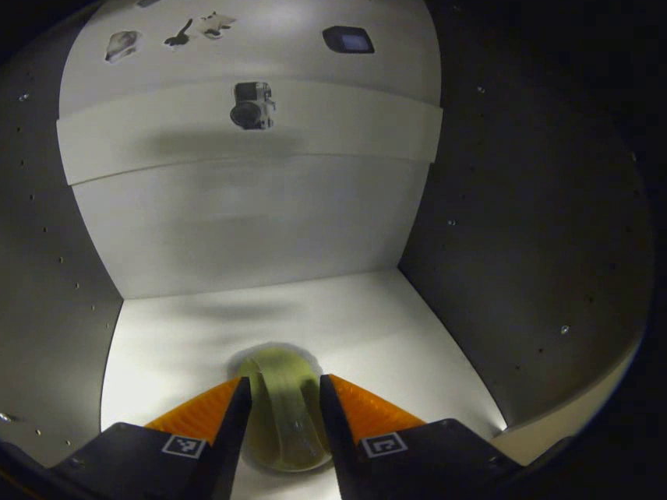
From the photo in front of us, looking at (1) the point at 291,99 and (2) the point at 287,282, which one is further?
(2) the point at 287,282

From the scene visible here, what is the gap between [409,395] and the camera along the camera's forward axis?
7.01 inches

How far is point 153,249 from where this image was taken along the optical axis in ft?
0.64

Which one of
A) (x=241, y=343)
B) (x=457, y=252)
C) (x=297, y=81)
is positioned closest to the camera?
(x=297, y=81)

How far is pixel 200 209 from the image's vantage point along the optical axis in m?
0.19

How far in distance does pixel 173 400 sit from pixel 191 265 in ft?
0.50

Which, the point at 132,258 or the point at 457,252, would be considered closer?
the point at 132,258

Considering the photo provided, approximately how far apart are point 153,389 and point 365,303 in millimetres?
236

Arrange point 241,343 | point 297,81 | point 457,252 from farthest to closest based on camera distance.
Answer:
point 457,252 > point 241,343 > point 297,81

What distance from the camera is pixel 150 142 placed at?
139 millimetres

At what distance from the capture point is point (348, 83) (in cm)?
17.6

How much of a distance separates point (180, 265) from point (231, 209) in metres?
0.09

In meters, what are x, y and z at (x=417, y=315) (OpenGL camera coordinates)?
(0.098, -0.081, -0.266)

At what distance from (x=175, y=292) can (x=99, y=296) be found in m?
0.09

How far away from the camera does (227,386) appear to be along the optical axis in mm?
117

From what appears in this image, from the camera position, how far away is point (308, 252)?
0.27 m

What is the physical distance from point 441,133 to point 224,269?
11.42 inches

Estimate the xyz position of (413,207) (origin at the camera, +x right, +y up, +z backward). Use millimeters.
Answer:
(98, 58, -287)

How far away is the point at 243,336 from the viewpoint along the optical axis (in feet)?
0.68

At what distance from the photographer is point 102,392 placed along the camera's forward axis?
105 mm

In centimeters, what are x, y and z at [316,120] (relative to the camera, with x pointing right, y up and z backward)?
(-0.8, 12.4, -18.5)

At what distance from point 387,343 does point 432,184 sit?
0.20m
